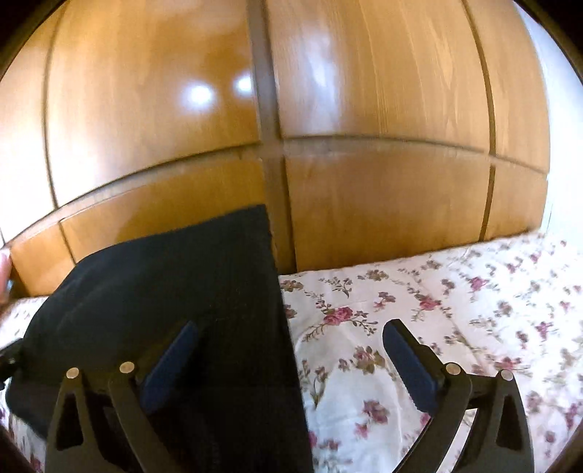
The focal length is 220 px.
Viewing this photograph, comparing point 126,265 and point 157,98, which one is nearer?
point 126,265

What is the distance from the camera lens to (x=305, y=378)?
0.14 m

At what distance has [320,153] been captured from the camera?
23.0 cm

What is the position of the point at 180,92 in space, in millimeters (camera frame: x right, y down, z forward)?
(-124, -180, 183)

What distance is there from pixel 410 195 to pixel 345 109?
0.14 metres

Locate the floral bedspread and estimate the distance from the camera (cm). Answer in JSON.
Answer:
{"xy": [437, 309], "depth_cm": 17.8}

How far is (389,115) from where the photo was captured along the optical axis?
8.49 inches

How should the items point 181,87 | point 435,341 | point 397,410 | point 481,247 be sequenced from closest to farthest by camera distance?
point 397,410
point 435,341
point 181,87
point 481,247

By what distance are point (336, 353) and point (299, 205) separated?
165 millimetres

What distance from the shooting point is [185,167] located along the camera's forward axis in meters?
0.22

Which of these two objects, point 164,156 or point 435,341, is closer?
point 435,341

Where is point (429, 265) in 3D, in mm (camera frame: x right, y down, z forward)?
(183, 18, 253)

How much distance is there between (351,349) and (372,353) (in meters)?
0.02

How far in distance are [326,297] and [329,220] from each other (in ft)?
0.32

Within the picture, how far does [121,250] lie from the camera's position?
176mm

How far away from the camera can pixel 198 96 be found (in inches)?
7.42

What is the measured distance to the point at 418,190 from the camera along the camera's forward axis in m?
0.26

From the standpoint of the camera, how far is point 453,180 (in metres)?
0.26

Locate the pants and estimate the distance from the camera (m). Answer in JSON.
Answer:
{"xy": [175, 291], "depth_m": 0.130}
